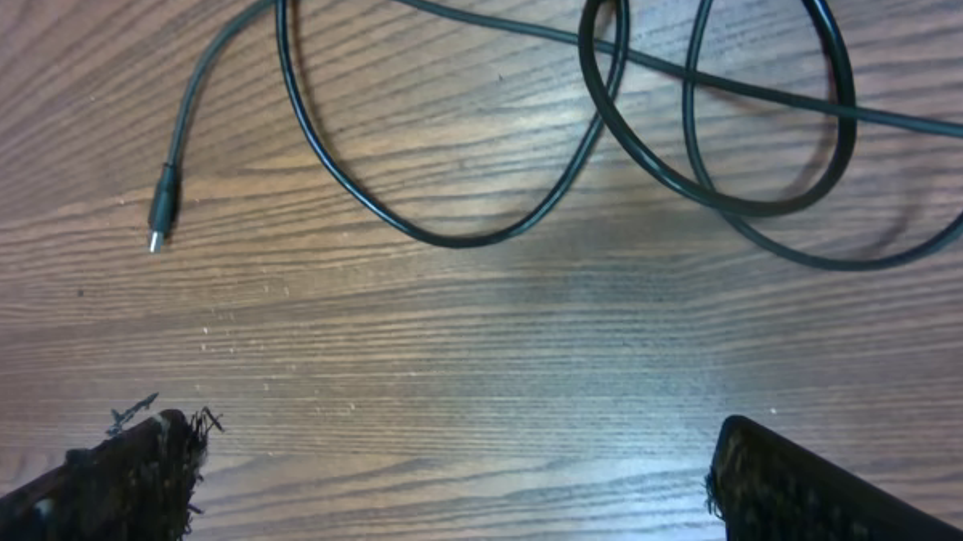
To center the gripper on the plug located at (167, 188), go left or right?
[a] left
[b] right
[a] left
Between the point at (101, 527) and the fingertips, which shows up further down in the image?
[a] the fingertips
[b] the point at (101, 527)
[b] the point at (101, 527)
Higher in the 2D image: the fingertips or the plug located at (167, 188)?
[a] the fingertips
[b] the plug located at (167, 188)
[b] the plug located at (167, 188)
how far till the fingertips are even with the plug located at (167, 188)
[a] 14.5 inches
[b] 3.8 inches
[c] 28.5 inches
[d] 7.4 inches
[d] 7.4 inches
